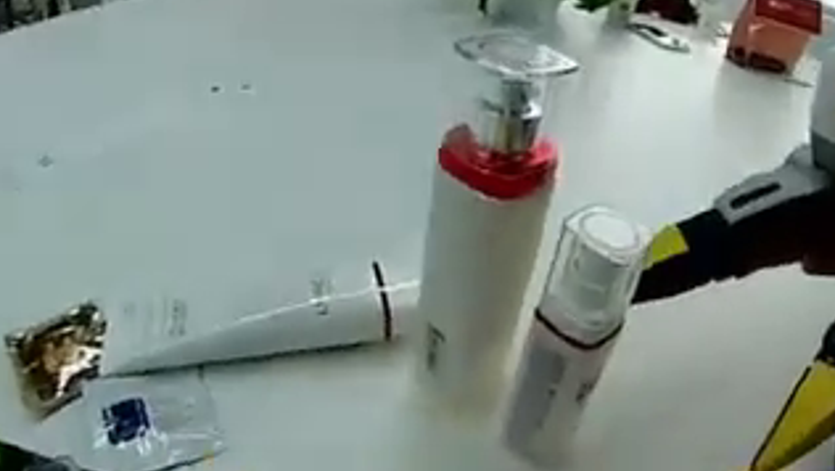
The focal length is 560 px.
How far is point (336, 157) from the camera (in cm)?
44.8
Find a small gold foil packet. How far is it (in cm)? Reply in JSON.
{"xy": [56, 353], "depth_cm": 22.5}
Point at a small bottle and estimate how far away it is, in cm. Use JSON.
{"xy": [603, 247], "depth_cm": 18.5}
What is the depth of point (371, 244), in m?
0.361
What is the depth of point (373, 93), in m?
0.573
